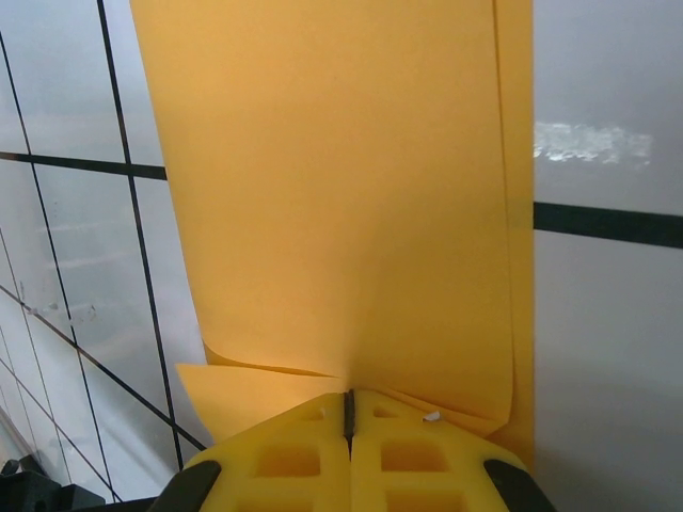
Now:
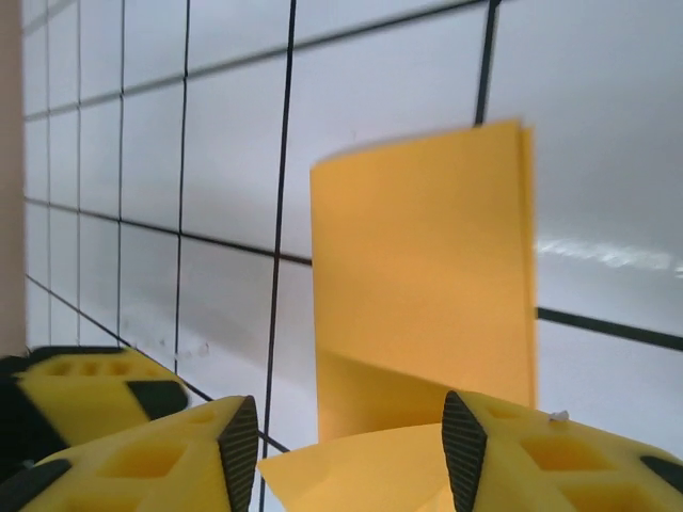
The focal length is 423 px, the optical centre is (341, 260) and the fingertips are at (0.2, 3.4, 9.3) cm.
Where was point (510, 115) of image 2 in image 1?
out of view
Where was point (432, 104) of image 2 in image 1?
out of view
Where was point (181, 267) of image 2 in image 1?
[45, 204]
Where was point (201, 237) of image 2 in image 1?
[52, 156]
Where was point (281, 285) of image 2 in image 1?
[143, 214]
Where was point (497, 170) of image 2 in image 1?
out of view
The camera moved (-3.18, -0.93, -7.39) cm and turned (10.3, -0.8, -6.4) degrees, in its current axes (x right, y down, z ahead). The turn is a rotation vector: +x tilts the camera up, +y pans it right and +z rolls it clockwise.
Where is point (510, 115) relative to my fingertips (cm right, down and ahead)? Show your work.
Match in image 1: out of view, so can't triangulate
Estimated depth ≈ 13.5 cm
Right of the camera = (x - centre x) × depth / focal length = (510 - 341) × 13.5 / 423 = 5.4 cm
Down from the camera = (y - centre y) × depth / focal length = (115 - 260) × 13.5 / 423 = -4.6 cm
From the fingertips = (right, down, depth) - fingertips = (5.4, -4.6, 13.5) - (0.2, 3.4, 9.3) = (5.2, -8.0, 4.2) cm
Between the fingers? no
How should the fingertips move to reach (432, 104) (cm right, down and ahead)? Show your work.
Match in image 1: out of view, so can't triangulate
Estimated depth ≈ 15.4 cm
Right of the camera = (x - centre x) × depth / focal length = (432 - 341) × 15.4 / 423 = 3.3 cm
Down from the camera = (y - centre y) × depth / focal length = (104 - 260) × 15.4 / 423 = -5.7 cm
From the fingertips = (right, down, depth) - fingertips = (3.3, -5.7, 15.4) - (0.2, 3.4, 9.3) = (3.1, -9.1, 6.1) cm
Between the fingers? no
